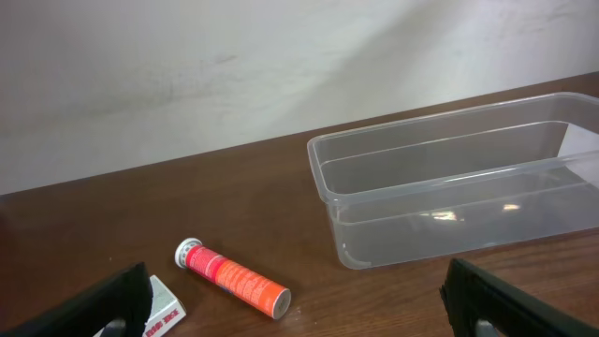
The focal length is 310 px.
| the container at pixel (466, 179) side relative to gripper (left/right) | right |
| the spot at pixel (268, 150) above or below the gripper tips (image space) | above |
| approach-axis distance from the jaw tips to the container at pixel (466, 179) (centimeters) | 14.8 |
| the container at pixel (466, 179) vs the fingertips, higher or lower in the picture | higher |
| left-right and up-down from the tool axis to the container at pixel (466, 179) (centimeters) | 13.6 right and 4.4 down |
